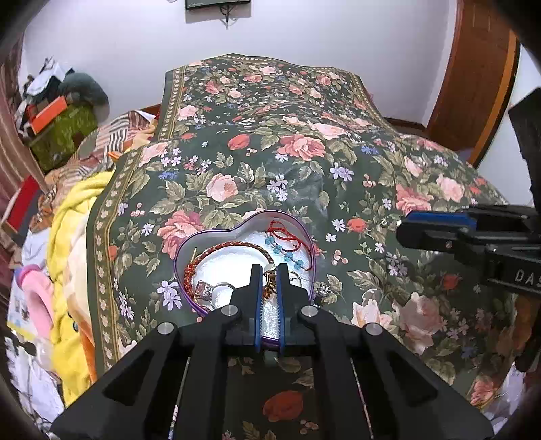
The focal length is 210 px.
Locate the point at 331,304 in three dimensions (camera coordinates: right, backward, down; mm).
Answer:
(48, -152, 69)

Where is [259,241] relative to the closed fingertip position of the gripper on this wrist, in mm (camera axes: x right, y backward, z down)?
(-9, -29, -17)

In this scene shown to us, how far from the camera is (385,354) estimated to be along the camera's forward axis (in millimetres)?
51

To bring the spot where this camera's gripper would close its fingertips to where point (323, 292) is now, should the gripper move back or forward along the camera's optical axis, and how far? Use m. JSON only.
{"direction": "forward", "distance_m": 0.027}

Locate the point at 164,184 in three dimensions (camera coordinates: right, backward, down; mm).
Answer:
(-124, -218, -40)

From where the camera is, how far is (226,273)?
0.455ft

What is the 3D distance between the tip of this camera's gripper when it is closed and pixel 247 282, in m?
0.019

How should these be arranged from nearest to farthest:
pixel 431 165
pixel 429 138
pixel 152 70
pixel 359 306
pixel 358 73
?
pixel 359 306 → pixel 431 165 → pixel 152 70 → pixel 358 73 → pixel 429 138

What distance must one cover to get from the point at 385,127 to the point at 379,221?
54.3 cm

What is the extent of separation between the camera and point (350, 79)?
2.190 feet

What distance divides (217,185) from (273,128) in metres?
0.115

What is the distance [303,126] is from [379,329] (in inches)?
10.94

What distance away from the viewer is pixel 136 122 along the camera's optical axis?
28.12 inches

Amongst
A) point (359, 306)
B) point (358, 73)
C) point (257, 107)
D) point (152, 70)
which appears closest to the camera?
point (359, 306)

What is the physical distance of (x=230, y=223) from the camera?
0.191 metres

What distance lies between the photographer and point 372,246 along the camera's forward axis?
7.32 inches

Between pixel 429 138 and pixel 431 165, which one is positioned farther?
pixel 429 138

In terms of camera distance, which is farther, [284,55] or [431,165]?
[284,55]

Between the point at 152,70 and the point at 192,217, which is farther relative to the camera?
the point at 152,70

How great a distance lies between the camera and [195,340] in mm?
63

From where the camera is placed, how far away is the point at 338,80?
2.115 feet

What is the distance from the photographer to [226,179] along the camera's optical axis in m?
0.220

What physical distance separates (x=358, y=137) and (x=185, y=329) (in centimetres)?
31.2

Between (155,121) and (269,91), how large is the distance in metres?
0.369

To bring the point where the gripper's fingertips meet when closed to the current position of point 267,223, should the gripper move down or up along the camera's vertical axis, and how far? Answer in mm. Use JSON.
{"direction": "up", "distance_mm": 30}

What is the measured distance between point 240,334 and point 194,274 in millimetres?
80

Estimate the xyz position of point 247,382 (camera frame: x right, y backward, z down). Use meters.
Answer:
(-0.016, -0.106, 0.110)
